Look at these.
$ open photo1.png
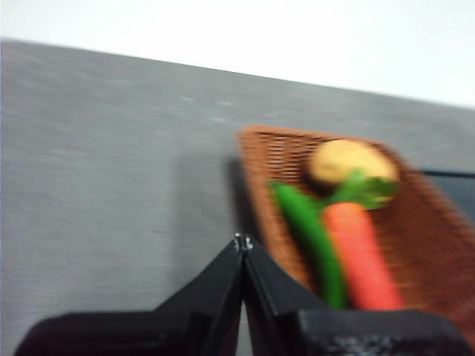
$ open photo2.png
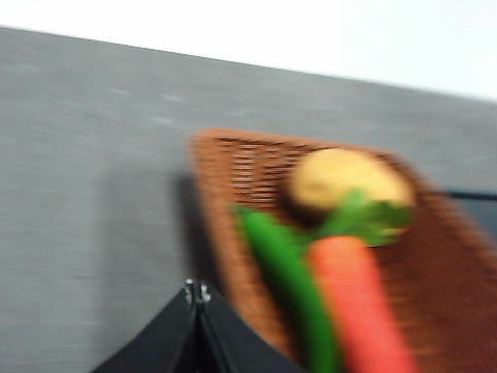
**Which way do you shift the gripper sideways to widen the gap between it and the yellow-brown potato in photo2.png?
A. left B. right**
A

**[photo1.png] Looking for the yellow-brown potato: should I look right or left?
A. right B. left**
A

